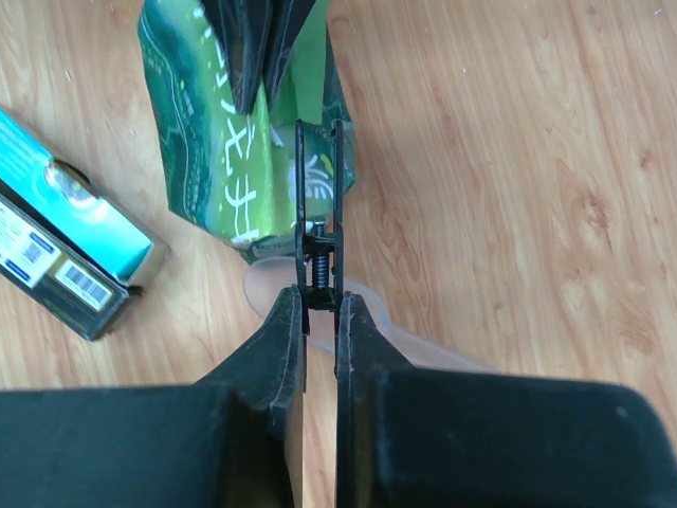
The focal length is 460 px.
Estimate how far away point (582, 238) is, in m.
0.412
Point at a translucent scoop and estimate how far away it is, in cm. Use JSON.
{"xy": [272, 272], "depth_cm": 39.0}
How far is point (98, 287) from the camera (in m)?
0.352
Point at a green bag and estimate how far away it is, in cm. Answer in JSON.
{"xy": [229, 150], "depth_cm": 24.9}
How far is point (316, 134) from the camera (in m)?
0.282
